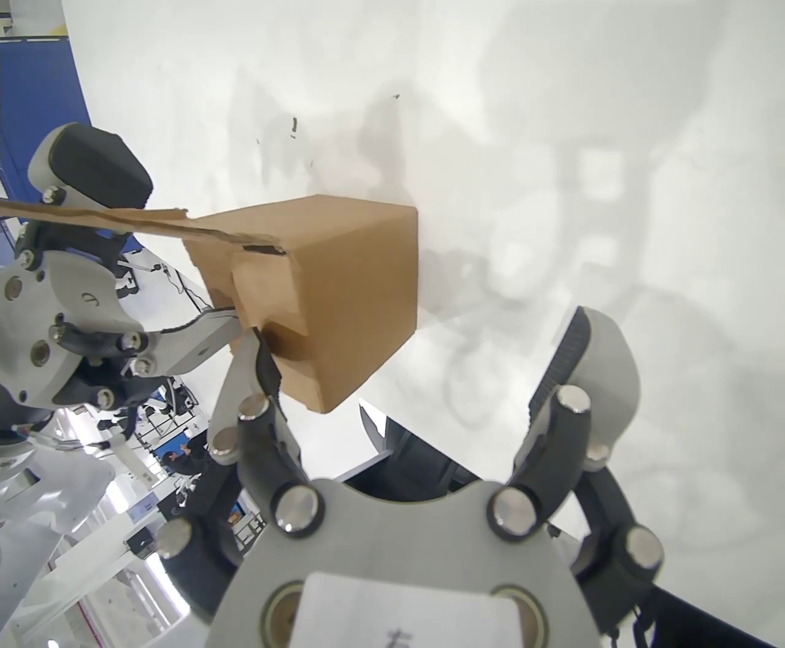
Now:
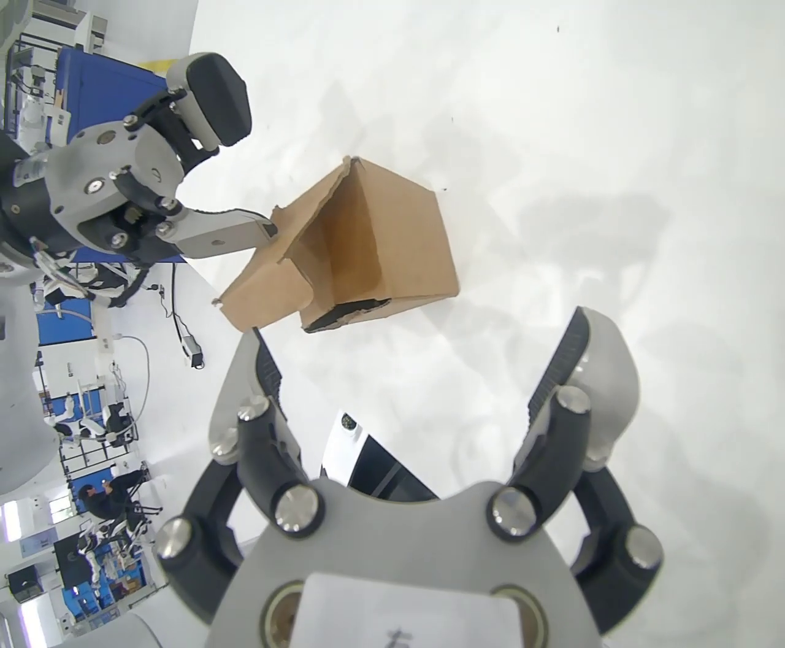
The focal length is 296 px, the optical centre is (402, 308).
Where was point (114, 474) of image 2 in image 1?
[189, 435]
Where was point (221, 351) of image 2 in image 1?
hidden
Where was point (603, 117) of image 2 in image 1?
out of view
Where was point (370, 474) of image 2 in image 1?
hidden
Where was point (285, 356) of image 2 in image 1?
hidden
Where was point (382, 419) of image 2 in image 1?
[394, 403]
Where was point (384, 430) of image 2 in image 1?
[398, 413]
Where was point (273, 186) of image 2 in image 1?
[193, 149]
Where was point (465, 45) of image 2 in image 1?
out of view
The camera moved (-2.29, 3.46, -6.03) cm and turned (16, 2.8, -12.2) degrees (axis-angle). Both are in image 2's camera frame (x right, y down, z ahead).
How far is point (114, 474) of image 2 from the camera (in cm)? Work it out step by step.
Same point in image 1: (189, 435)
Lens distortion: too large to triangulate
Depth by eye ≈ 352.6 cm
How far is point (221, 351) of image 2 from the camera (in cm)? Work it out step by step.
Same point in image 1: hidden, so can't triangulate
Depth by eye ≈ 207.5 cm
